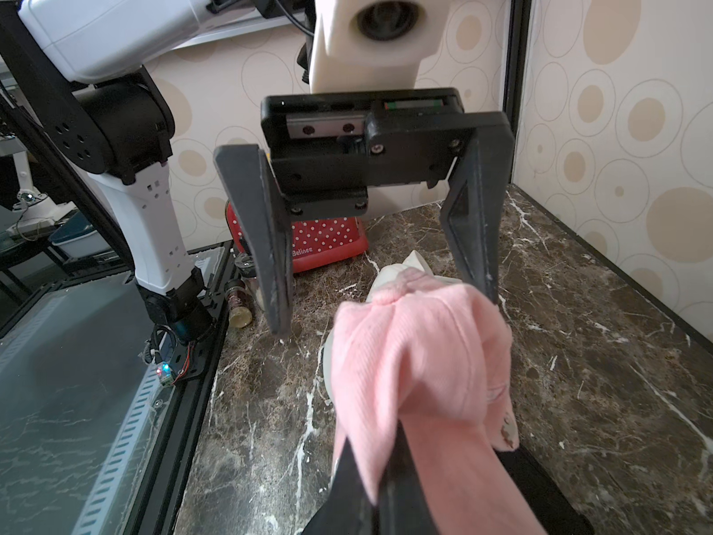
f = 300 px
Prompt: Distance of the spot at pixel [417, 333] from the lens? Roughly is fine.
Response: approximately 81 millimeters

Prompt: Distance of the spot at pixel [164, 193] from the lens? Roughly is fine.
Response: approximately 414 millimeters

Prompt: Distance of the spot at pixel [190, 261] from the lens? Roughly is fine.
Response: approximately 515 millimeters

